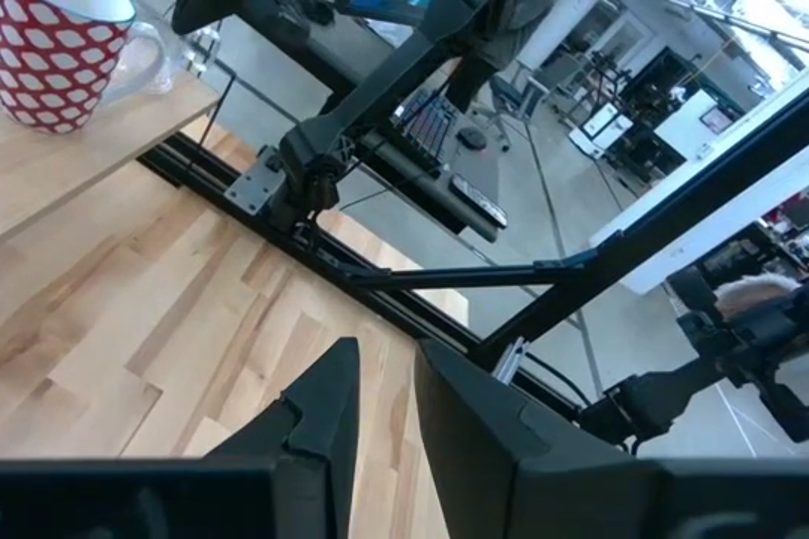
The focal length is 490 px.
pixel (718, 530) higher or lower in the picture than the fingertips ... lower
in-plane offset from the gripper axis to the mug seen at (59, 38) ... left: 8 inches, up: 4 inches
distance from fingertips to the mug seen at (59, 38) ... 13 inches
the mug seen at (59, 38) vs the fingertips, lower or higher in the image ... higher
